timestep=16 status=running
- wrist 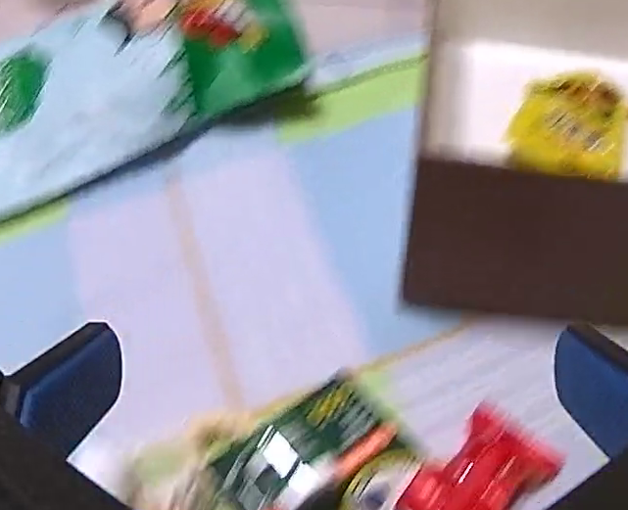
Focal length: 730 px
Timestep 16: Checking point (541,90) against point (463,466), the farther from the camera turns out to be point (541,90).
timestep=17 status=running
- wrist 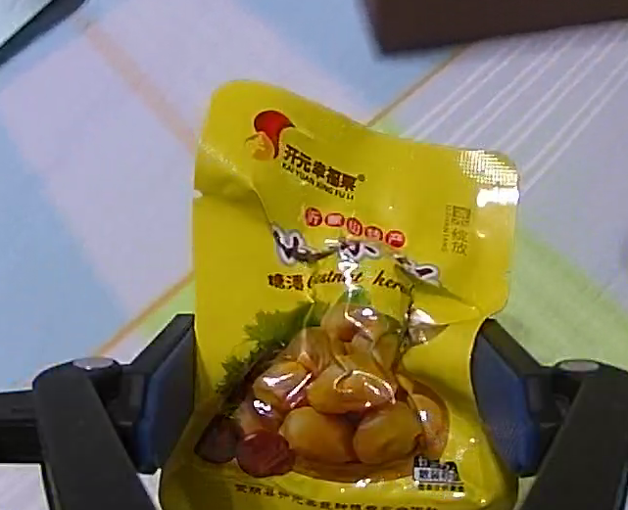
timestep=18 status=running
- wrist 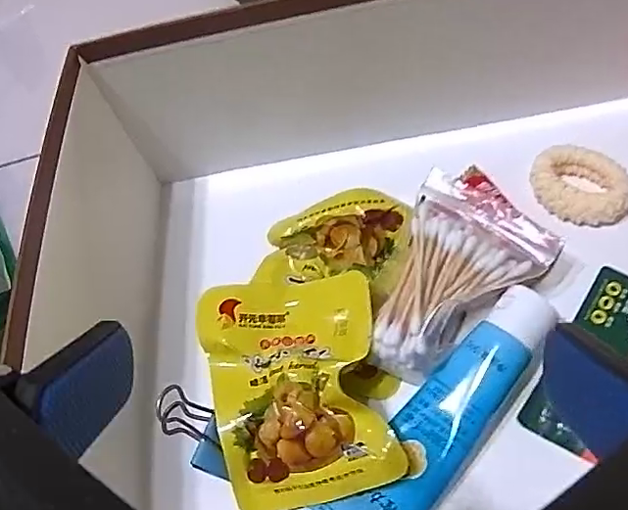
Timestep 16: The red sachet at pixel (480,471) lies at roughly 31.9 centimetres from the camera.
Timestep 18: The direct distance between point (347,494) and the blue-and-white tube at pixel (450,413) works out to 5.6 centimetres.
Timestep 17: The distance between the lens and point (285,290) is 16.0 centimetres.
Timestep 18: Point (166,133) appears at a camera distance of 39.0 centimetres.
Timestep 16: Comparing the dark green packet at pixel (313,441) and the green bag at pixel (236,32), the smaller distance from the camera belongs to the dark green packet.
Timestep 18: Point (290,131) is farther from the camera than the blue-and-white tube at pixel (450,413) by 9.1 centimetres.
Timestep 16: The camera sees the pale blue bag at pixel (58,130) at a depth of 44.6 centimetres.
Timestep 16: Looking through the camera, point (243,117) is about 49.1 centimetres away.
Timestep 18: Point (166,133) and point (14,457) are 32.9 centimetres apart.
